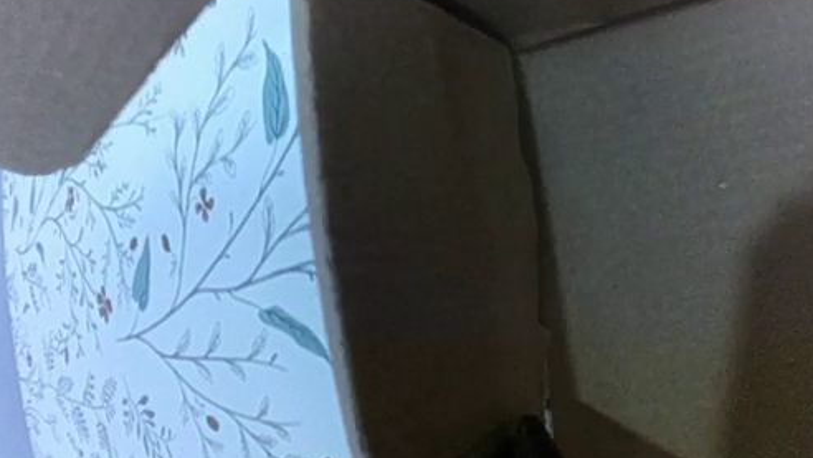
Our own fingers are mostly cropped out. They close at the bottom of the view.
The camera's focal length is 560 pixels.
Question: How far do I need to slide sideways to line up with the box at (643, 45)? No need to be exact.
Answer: 35 mm right.

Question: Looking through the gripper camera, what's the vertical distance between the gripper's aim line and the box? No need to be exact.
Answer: 63 mm up.

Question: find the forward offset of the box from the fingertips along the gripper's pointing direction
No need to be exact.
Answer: 38 mm.

